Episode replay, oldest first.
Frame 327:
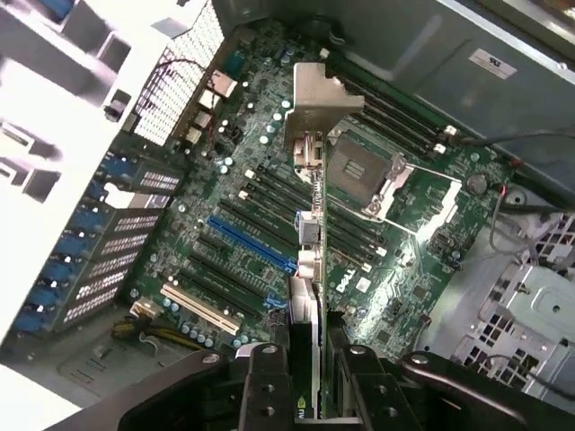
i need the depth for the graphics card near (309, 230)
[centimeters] 14.8
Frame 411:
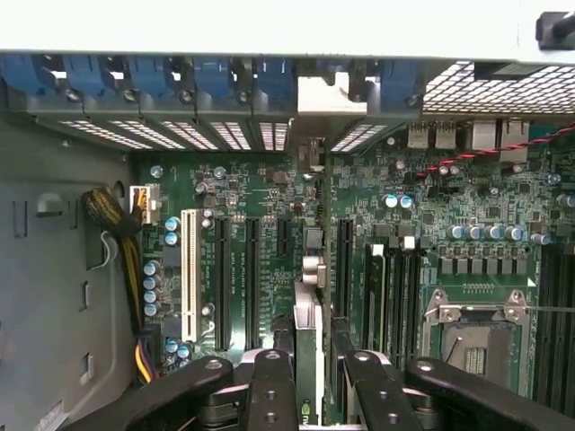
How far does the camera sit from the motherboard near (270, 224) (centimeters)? 23.7
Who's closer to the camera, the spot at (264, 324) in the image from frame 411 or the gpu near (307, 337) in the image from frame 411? gpu near (307, 337) in the image from frame 411
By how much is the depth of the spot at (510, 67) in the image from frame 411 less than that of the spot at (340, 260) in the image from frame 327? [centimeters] 25.9
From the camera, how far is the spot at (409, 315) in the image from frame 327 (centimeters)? 35.8
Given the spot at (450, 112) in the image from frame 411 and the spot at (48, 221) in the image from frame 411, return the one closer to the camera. spot at (48, 221) in the image from frame 411
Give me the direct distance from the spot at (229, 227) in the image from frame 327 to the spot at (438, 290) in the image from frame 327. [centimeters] 22.1
